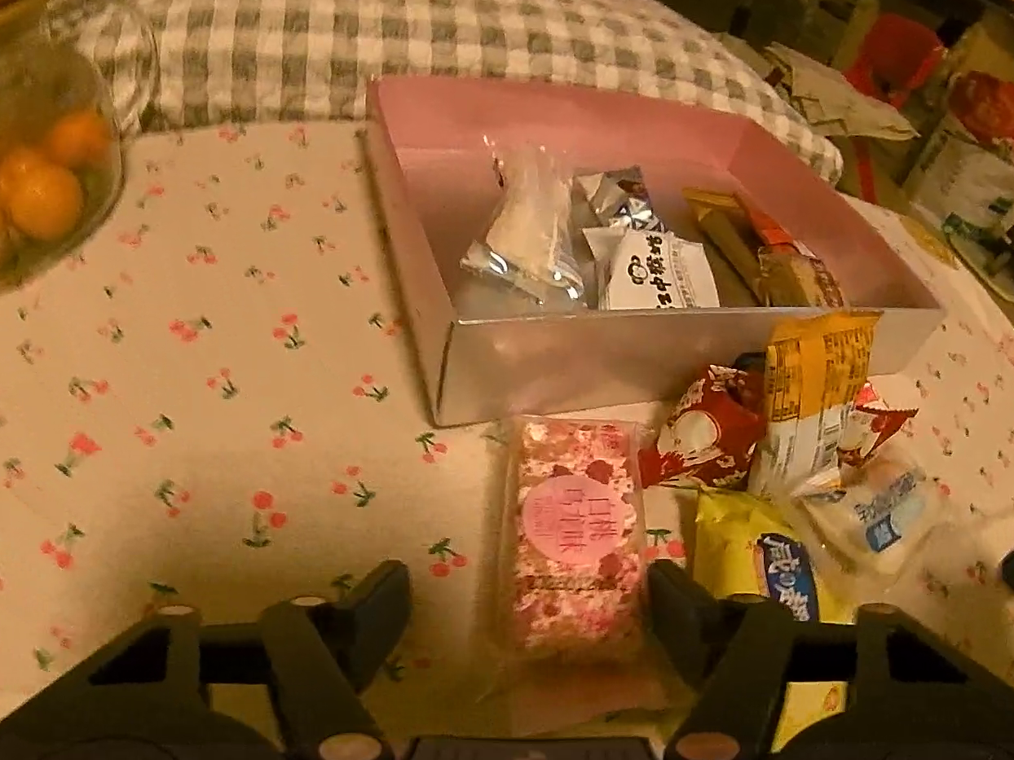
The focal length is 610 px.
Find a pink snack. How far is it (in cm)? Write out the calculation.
Pixel: (574, 529)
Edges: (515, 538), (643, 540)
Size in pixels = √((643 - 515)² + (540 - 538)²) = 128 px
Actual size ≈ 3.4 cm
Depth = focal length × actual size / size in pixels = 610 × 3.4 / 128 = 16.2 cm
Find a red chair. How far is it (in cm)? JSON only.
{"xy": [892, 52], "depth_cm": 107.2}
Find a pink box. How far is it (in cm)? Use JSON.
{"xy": [614, 358], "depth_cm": 19.9}
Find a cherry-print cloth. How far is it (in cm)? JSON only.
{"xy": [150, 398], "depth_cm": 18.7}
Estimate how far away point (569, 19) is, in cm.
34.9
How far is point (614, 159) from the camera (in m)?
0.351
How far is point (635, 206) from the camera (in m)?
0.286
